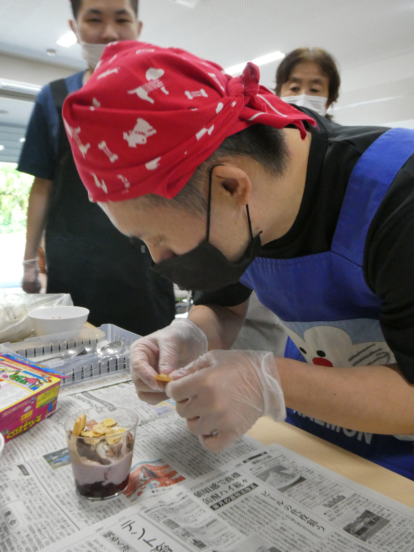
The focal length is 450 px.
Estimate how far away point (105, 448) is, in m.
0.428
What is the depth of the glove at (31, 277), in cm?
122.0
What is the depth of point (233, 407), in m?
0.432
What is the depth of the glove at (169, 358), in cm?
52.5
